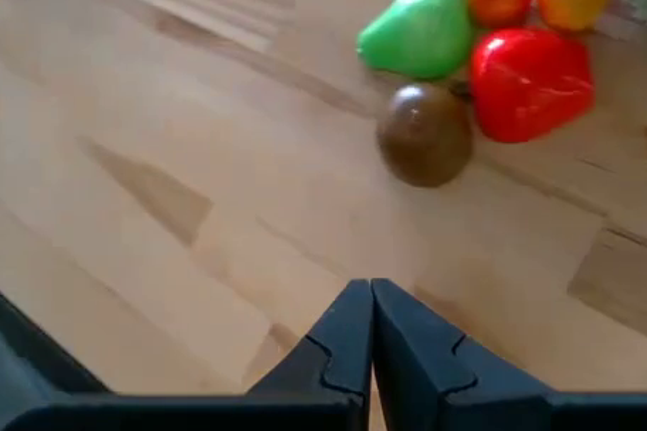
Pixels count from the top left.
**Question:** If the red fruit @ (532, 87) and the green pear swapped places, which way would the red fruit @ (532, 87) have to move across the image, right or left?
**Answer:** left

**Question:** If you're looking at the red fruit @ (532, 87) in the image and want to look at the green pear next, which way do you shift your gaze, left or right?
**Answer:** left

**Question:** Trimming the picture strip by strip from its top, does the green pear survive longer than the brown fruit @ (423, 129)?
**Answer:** no

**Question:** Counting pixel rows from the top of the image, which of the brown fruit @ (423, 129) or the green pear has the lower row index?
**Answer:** the green pear

